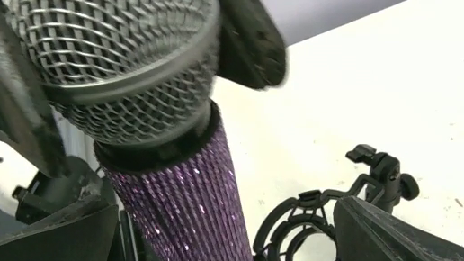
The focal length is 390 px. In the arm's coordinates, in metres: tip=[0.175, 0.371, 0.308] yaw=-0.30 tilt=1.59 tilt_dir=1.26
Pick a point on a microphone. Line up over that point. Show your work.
Microphone: pixel (113, 8)
Going straight down, the gripper lands at: (223, 203)
Error right in the picture ≈ -0.002 m
Error up in the picture ≈ -0.011 m (measured parallel to the ground, though from here the point appears above the landing spot)
Picture right, in the arm's axes = (cos(yaw), sin(yaw)) = (cos(-0.30), sin(-0.30)) = (0.955, -0.296)
Picture up, in the arm's axes = (-sin(yaw), cos(yaw)) = (0.296, 0.955)
Move = error right × picture right + error up × picture up = -0.002 × (0.955, -0.296) + (-0.011) × (0.296, 0.955) = (-0.005, -0.010) m
Goal = tip + move = (0.175, 0.371) + (-0.005, -0.010) = (0.170, 0.361) m
Distance to move = √((-0.005)² + (-0.010)²) = 0.011 m
Lined up already (within 0.02 m)? 0.011 < 0.02, so yes
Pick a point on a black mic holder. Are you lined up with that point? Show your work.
Black mic holder: pixel (391, 185)
Going straight down, the gripper lands at: (223, 203)
Error right in the picture ≈ 0.095 m
Error up in the picture ≈ 0.084 m
Picture right, in the arm's axes = (cos(yaw), sin(yaw)) = (cos(-0.30), sin(-0.30)) = (0.955, -0.296)
Picture up, in the arm's axes = (-sin(yaw), cos(yaw)) = (0.296, 0.955)
Move = error right × picture right + error up × picture up = 0.095 × (0.955, -0.296) + 0.084 × (0.296, 0.955) = (0.116, 0.052) m
Goal = tip + move = (0.175, 0.371) + (0.116, 0.052) = (0.291, 0.423) m
Distance to move = √(0.116² + 0.052²) = 0.127 m
Lined up (within 0.02 m)? 0.127 ≥ 0.02, so no
